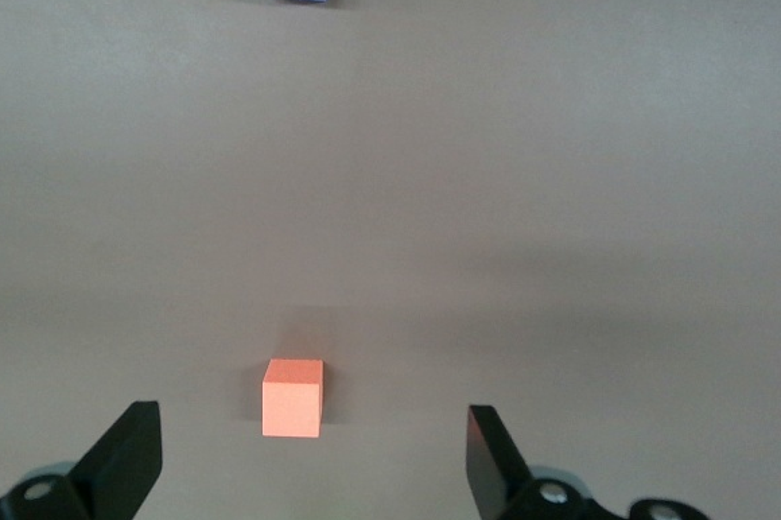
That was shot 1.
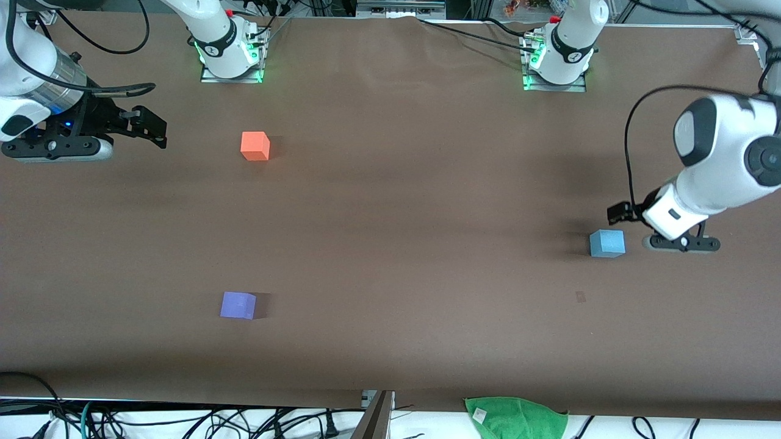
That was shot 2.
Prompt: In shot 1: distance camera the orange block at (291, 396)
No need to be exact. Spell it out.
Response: Fifty-four centimetres

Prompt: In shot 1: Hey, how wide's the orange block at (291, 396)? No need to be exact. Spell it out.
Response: Six centimetres

